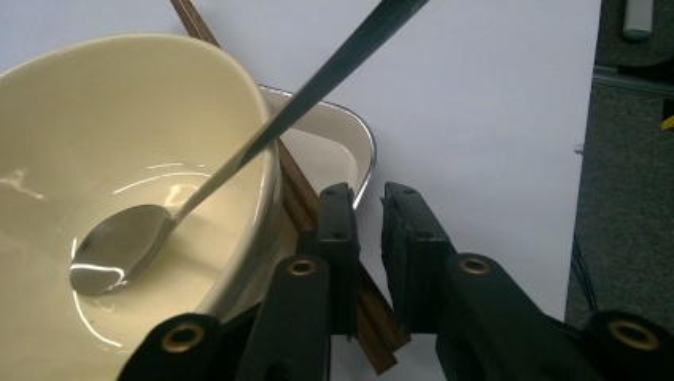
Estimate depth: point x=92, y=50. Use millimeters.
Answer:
About 121mm.
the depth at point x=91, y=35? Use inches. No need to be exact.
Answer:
About 10in.
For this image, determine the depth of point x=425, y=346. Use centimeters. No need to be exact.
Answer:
About 12cm.
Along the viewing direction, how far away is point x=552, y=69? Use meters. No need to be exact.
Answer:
About 0.18m.
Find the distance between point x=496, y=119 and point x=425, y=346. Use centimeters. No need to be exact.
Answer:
About 11cm.
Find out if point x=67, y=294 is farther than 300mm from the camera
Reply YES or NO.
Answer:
NO.
